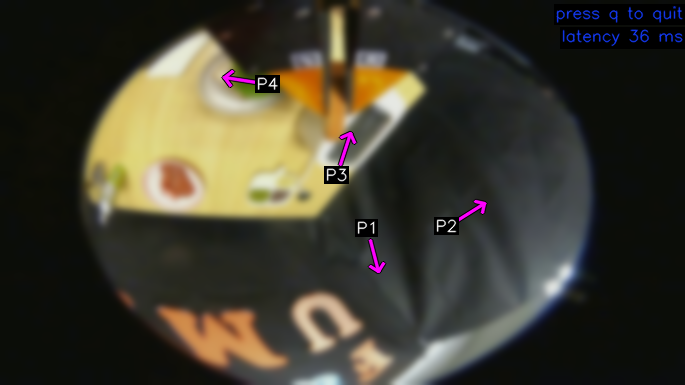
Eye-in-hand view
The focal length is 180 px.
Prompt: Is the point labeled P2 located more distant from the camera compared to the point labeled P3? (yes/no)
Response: yes

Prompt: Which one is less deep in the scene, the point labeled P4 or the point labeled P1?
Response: The point labeled P4, I think.

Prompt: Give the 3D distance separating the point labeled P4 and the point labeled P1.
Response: ~110.7 cm

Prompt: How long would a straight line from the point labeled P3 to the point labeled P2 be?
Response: approx 71.8 cm

